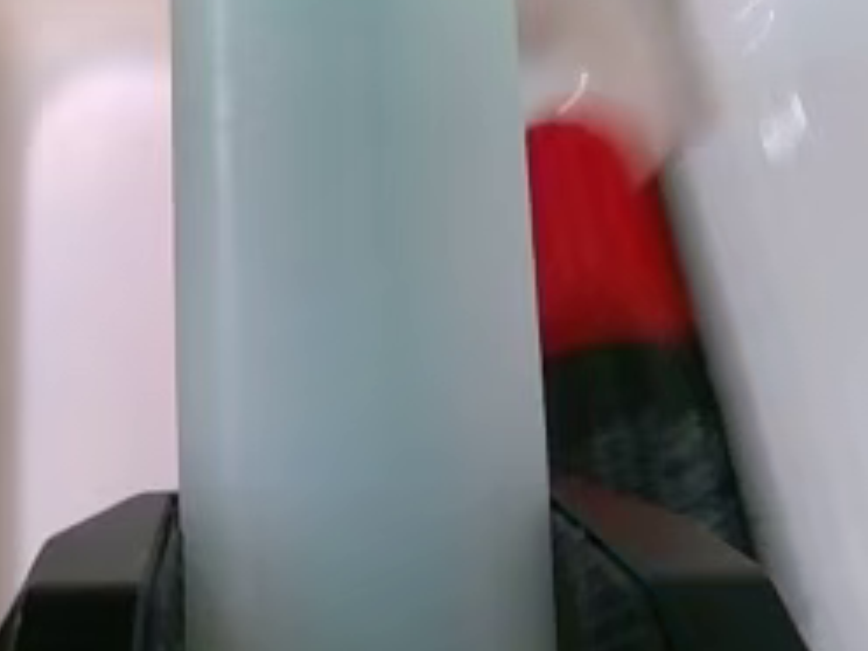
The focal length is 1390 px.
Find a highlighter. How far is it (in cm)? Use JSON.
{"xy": [355, 607], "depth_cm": 8.8}
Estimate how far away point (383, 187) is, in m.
0.097
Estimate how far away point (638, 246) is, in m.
0.153
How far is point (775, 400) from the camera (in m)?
0.141
